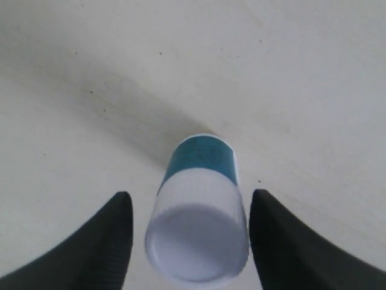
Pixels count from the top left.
(1) Not the pixel distance, the real one: how far is the spot at [181, 67] from the spot at [242, 253]? Report lengths in inches.
Solution: 3.8 inches
(2) Hey, which is nearer the camera, the spot at [258, 138] or the spot at [242, 253]?
Solution: the spot at [242, 253]
(3) For the spot at [140, 43] and the spot at [226, 257], whose distance to the camera is larger?
Solution: the spot at [140, 43]
(4) Say the depth of the teal bottle at [201, 181]. Report lengths in inches.
Solution: 4.3 inches
